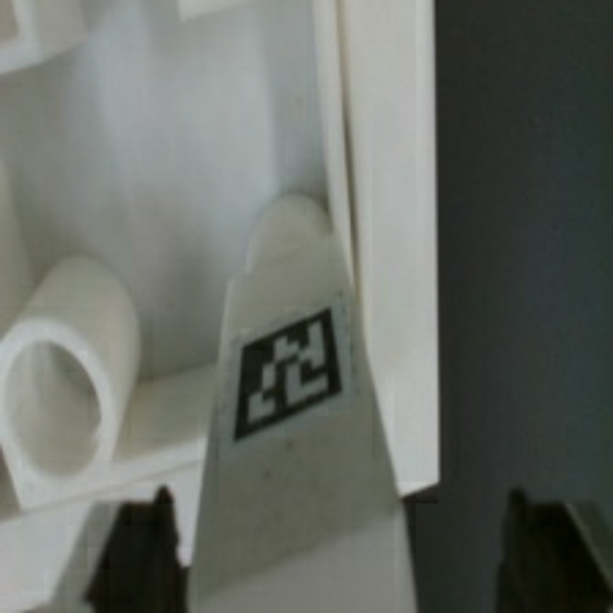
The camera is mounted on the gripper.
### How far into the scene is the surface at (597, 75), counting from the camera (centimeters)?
13.7 cm

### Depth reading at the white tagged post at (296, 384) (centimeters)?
8.2 cm

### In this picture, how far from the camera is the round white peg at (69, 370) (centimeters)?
13.9 cm

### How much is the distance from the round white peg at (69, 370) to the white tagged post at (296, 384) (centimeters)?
9.3 cm

